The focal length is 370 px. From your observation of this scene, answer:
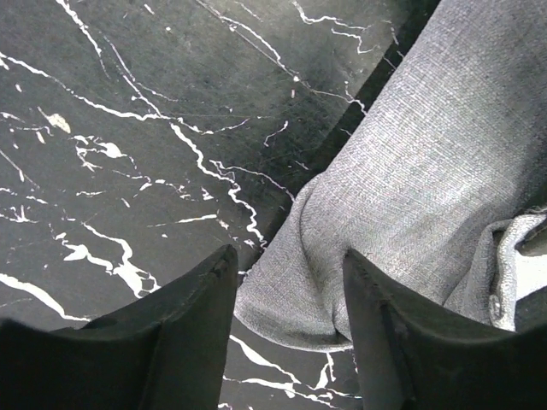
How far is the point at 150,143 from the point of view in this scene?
15.2 centimetres

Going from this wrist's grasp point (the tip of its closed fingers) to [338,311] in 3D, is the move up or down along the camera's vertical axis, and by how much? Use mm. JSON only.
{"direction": "down", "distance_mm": 28}

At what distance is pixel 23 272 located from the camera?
185 millimetres

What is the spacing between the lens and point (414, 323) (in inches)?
2.78

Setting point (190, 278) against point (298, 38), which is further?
point (298, 38)

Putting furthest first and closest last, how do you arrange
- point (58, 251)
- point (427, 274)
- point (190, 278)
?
point (58, 251) → point (427, 274) → point (190, 278)

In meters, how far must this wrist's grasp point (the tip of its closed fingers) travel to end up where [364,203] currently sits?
0.036

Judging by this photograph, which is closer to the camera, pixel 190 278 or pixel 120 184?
pixel 190 278

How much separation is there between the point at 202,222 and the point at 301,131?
0.060 m

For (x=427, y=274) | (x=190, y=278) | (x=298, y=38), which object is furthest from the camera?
(x=427, y=274)

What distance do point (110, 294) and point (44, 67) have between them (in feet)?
0.351

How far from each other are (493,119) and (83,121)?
0.155 m

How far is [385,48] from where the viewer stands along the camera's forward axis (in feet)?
0.428

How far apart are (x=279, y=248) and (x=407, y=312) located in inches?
3.15

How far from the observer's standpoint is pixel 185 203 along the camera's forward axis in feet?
0.536

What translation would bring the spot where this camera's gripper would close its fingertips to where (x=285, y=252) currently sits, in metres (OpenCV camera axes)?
(-0.001, 0.001, 0.004)

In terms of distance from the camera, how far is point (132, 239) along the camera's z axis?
0.173m

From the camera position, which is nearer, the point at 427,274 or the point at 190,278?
the point at 190,278

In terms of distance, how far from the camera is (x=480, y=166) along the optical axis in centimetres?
13.5

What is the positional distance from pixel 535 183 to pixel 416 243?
52 mm

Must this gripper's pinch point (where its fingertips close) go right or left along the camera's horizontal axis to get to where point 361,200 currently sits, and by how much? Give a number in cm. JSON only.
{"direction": "right", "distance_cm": 2.7}

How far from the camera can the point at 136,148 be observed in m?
0.153

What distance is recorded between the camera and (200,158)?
154 millimetres

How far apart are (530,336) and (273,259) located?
0.404 ft

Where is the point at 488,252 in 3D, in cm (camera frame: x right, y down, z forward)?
(8.3, 1.8, 13.7)

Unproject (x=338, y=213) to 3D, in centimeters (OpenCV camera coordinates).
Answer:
(2.5, 0.3, 14.4)

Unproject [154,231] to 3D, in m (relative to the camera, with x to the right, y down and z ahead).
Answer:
(-0.054, 0.012, 0.170)
